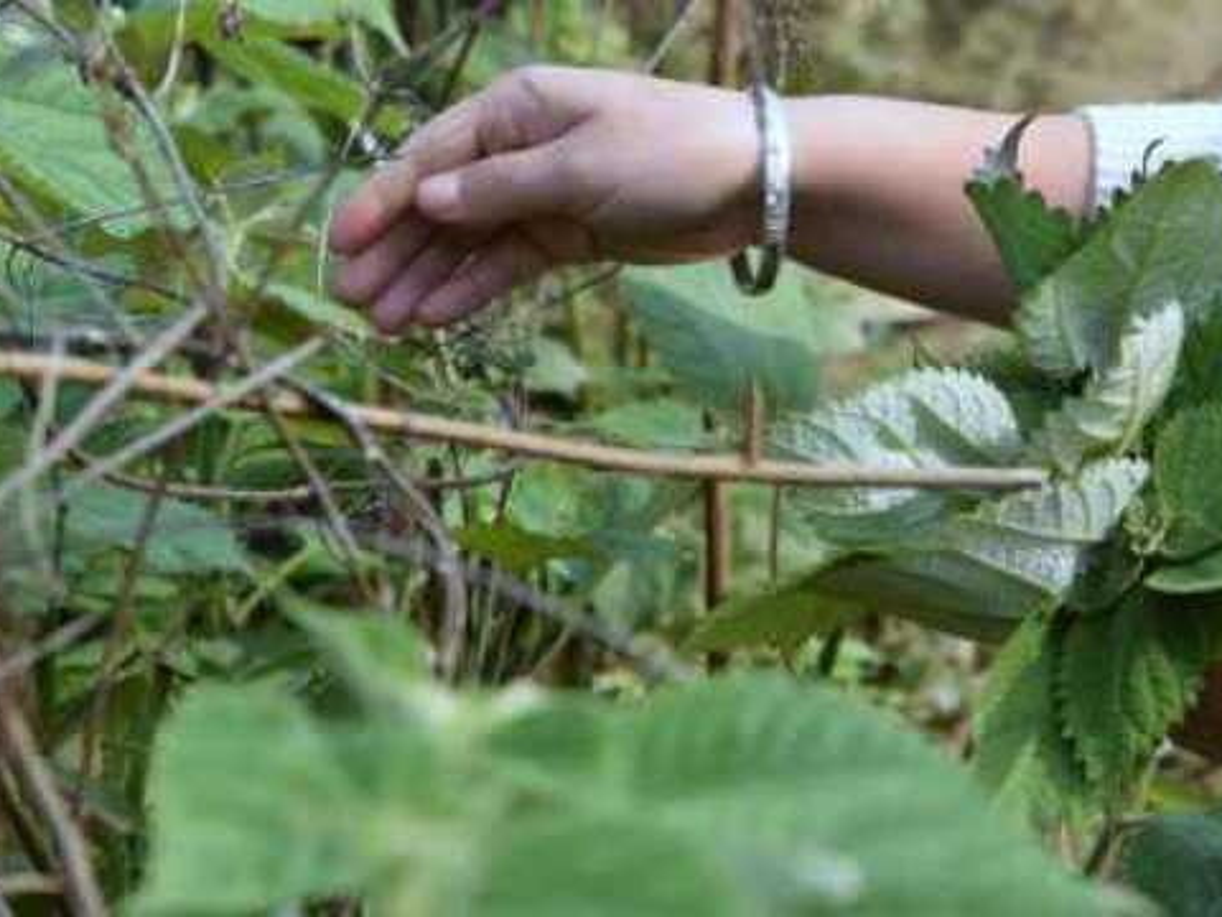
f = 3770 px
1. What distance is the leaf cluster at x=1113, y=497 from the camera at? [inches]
42.3 inches.
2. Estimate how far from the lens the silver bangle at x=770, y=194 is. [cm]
127.8 centimetres.
